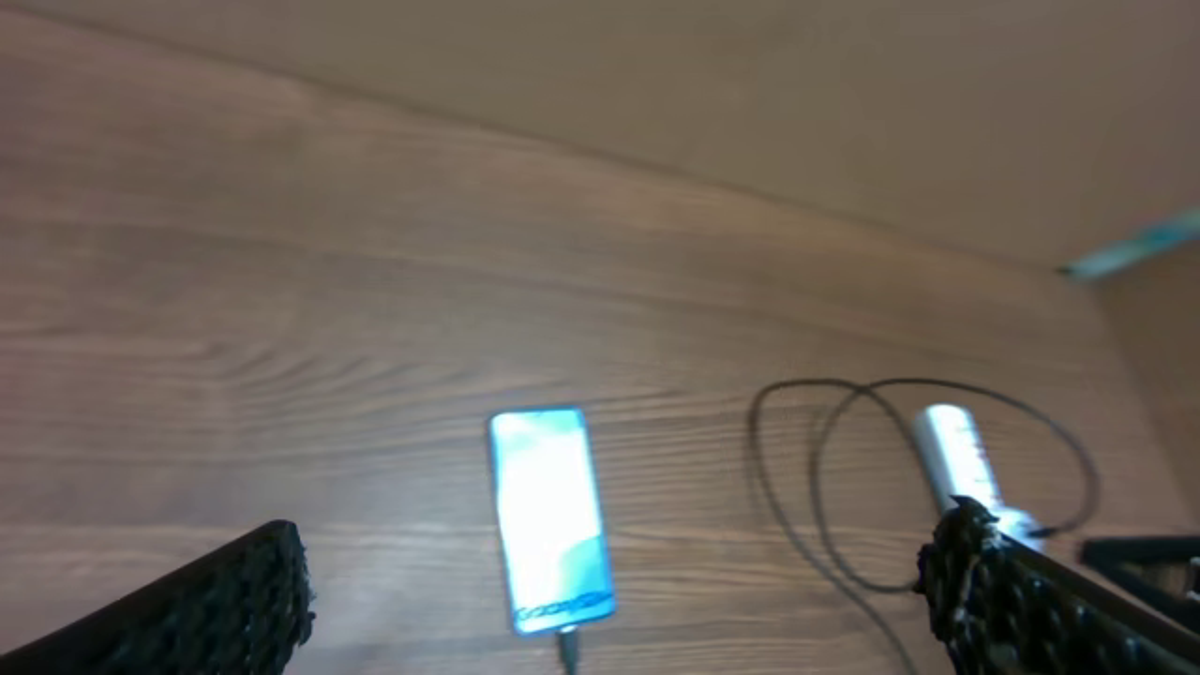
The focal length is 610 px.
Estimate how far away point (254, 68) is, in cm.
51.5
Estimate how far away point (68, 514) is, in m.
0.35
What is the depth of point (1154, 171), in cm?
71.7
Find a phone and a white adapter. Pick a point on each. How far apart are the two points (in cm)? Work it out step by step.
Phone: pixel (548, 497), depth ~ 45.3 cm
White adapter: pixel (957, 465), depth ~ 62.3 cm
Difference in the image plane ~ 40.6 cm
Depth difference = 62.3 - 45.3 = 17.0 cm
Distance = sqrt(difference in the image plane**2 + depth difference**2) = sqrt(40.6**2 + 17.0**2) = 44.0 cm
